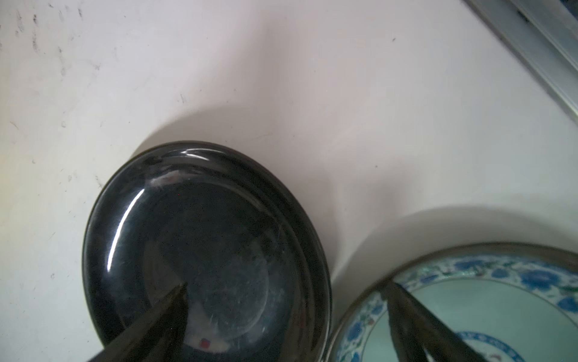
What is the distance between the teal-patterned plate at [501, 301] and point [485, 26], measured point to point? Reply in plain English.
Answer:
distance from the teal-patterned plate at [501, 301] to point [485, 26] is roughly 4.6 inches
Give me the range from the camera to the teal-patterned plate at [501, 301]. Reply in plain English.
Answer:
The distance from the camera to the teal-patterned plate at [501, 301] is 3.7 inches.
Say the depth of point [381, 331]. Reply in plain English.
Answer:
Seen from the camera, point [381, 331] lies at a depth of 4.2 inches.
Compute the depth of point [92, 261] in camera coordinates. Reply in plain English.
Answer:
The distance between the lens and point [92, 261] is 5.0 inches.
